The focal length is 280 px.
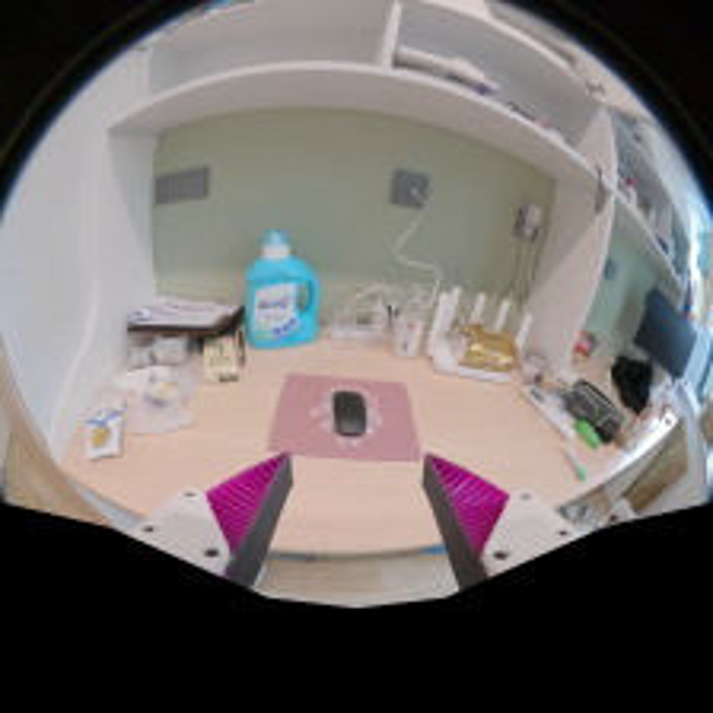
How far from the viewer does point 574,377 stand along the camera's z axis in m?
0.684

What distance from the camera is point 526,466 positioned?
0.438 m

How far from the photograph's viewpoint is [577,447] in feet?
1.565

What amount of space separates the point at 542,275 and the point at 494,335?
316 mm

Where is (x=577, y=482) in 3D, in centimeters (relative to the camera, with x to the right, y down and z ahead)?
(46.6, 26.7, 39.2)

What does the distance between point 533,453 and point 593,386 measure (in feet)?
0.996

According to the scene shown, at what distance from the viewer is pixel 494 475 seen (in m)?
0.421

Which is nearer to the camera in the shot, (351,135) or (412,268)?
(351,135)

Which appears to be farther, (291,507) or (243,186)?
(243,186)

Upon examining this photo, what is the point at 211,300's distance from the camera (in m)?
0.705

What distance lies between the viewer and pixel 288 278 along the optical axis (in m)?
0.581

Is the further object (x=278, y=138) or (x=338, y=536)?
(x=278, y=138)

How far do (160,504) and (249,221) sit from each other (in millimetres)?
644

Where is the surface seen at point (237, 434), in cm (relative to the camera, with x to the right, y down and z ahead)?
(-20.7, 13.6, 43.7)

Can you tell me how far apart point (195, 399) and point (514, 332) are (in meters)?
0.942

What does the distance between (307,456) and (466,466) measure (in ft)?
0.908

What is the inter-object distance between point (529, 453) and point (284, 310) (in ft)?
2.051

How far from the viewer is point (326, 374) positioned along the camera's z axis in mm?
615

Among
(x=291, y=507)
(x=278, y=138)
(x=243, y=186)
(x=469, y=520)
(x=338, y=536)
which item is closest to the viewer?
(x=469, y=520)

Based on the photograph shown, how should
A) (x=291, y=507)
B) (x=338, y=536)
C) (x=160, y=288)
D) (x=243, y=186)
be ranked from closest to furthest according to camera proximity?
(x=338, y=536), (x=291, y=507), (x=243, y=186), (x=160, y=288)

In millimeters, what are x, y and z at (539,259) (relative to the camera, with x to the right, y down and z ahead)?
(577, -304, 702)

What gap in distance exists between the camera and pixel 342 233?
0.649 metres

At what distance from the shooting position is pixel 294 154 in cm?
52.2
